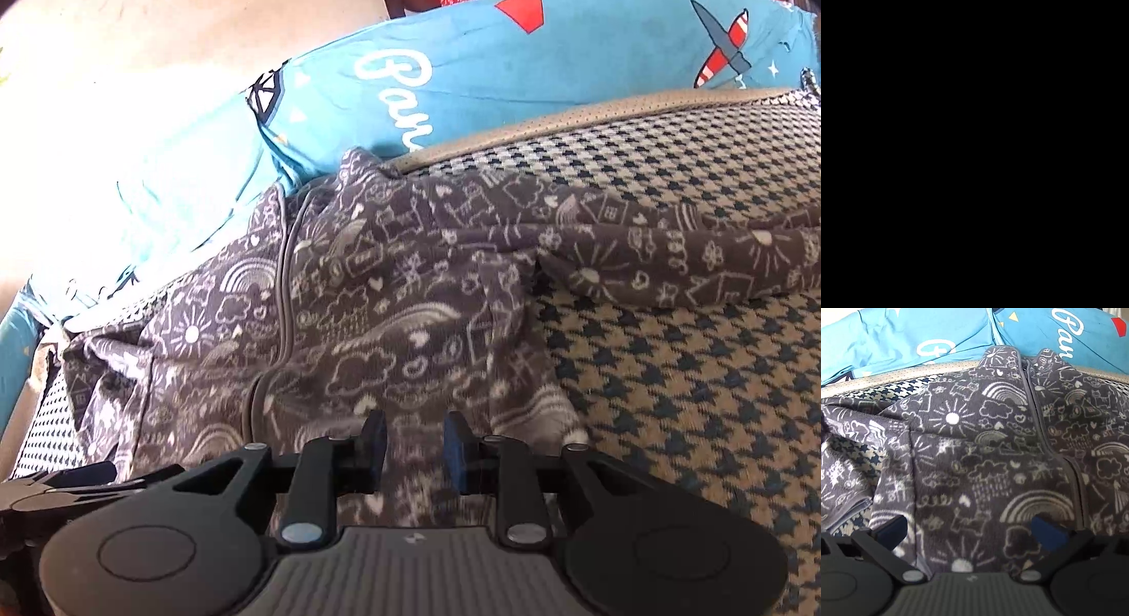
Report the depth value at the grey fleece zip jacket near (x=994, y=457). 20.1 centimeters
Tell me how far into the scene point (x=933, y=447) sits, measured from the camera. 21.2 centimeters
point (x=1064, y=412) or point (x=1001, y=509) nearer to camera Point (x=1001, y=509)
Compute the depth of point (x=1016, y=460) in camera coordinates. 19.5 centimeters
Need the farther of point (x=1043, y=525) and point (x=946, y=546) from the camera. Point (x=946, y=546)
How far does the camera sit from point (x=987, y=321)? 32.7 centimeters
How distant is point (x=1001, y=509) from the grey fleece zip jacket near (x=994, y=457)? 5.7 centimeters
